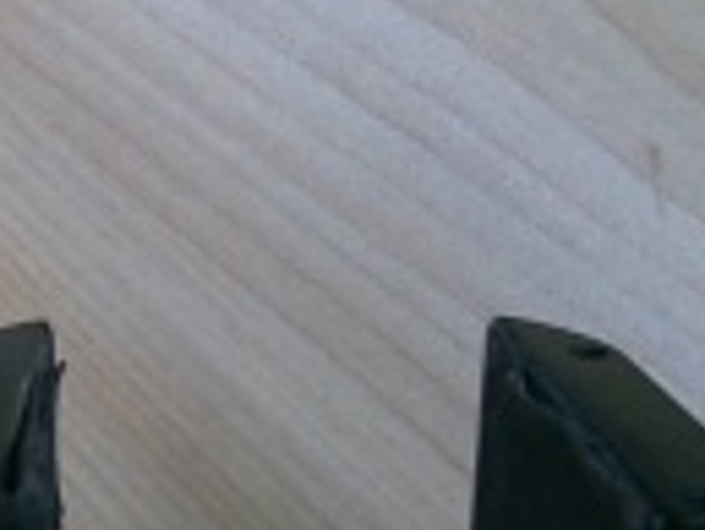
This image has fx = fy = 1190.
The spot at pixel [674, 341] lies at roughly 0.154 m from the camera.
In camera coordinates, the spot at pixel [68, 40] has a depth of 0.159 m.
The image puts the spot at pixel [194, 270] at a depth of 0.151 m.
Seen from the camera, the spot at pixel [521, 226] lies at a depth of 0.157 m.
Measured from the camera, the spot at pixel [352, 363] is 0.149 m away.
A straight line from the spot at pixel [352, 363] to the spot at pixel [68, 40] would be 0.058 m long.
